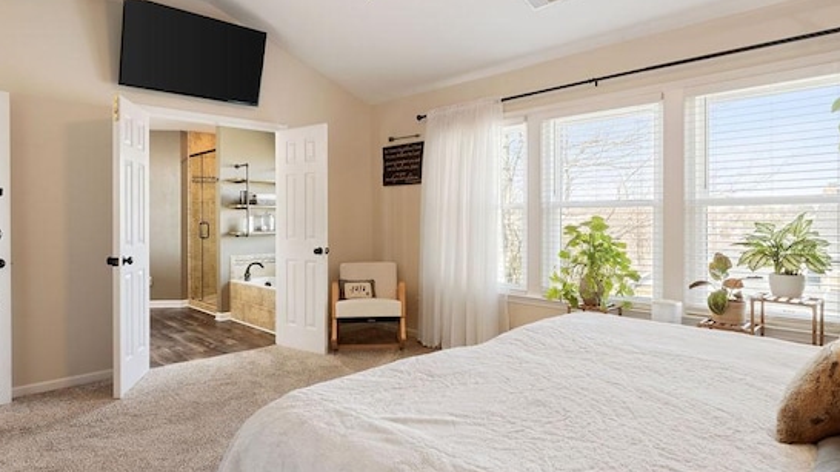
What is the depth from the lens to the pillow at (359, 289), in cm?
491.4
